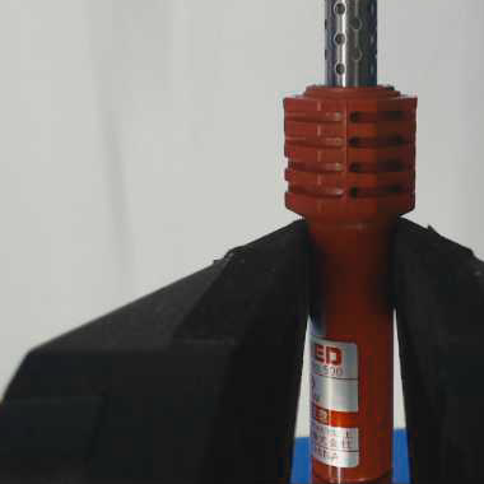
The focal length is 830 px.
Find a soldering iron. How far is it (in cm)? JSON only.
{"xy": [350, 308], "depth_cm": 15.2}
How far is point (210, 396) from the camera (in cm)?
7.5
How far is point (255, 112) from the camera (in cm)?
27.4
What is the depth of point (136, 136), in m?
0.272
